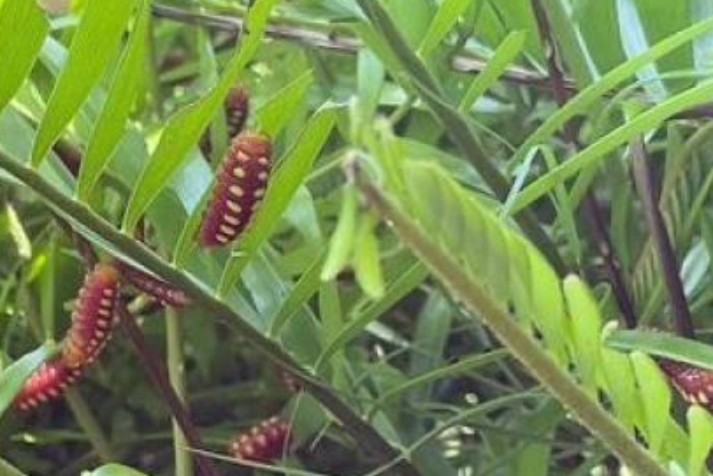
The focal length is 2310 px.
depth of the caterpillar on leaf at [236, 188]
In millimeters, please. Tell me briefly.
From the viewpoint of this photo, the caterpillar on leaf at [236, 188] is 514 millimeters away.

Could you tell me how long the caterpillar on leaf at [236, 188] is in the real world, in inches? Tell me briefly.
A ruler laid along the caterpillar on leaf at [236, 188] would read about 1.1 inches.

